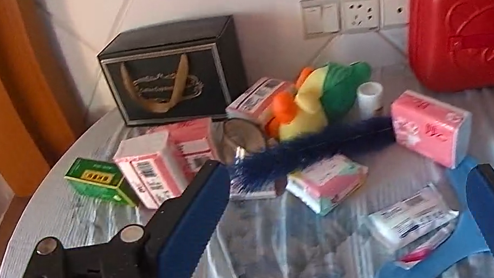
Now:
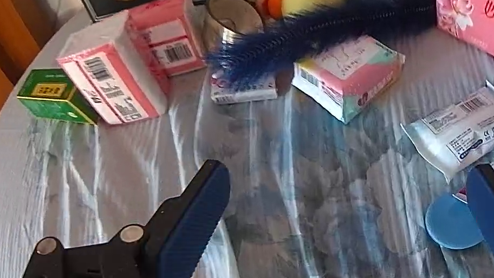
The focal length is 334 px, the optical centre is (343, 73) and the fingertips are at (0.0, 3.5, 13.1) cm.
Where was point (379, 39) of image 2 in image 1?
[349, 156]
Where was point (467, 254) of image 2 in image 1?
out of view
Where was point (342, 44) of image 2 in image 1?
[321, 161]
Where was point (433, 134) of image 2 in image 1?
[383, 222]
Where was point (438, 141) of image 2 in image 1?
[386, 226]
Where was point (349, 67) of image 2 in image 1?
[325, 177]
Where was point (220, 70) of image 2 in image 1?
[235, 178]
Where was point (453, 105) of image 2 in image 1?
[400, 202]
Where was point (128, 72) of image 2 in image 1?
[168, 173]
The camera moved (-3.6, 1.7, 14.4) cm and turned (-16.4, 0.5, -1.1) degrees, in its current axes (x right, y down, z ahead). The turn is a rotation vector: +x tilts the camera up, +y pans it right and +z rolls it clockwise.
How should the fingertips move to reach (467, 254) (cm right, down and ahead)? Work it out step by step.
In image 1: out of view, so can't triangulate
Depth by eye ≈ 22.5 cm
Right of the camera ≈ 10.0 cm
Down from the camera ≈ 14.5 cm
From the fingertips = (right, down, depth) − fingertips = (10.0, 14.5, 22.5) − (0.0, 3.5, 13.1) = (10.0, 11.0, 9.4) cm
Between the fingers? no
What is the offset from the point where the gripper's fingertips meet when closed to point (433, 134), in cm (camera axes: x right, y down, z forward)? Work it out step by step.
In image 1: (383, 222)
Lens distortion: large, but it mostly cancels out here
Without the rotation = (383, 222) rotated by (16.4, -0.5, 1.1) degrees = (375, 118)
Parallax in x = 375 − 433 = -58 px
Pixels from centre = 375 − 343 = 32 px
Depth = (focal length × move right − pixels from centre × move ahead) / parallax = (334 × (-3.6) − 32 × 14.4) / (-58) = (-1202.4 − 460.8) / (-58) = -1663.2 / (-58) = 28.7 cm
Right of the camera ≈ 8.0 cm
Down from the camera ≈ 5.4 cm
From the fingertips = (right, down, depth) − fingertips = (8.0, 5.4, 28.7) − (0.0, 3.5, 13.1) = (8.0, 1.9, 15.6) cm
Between the fingers? no
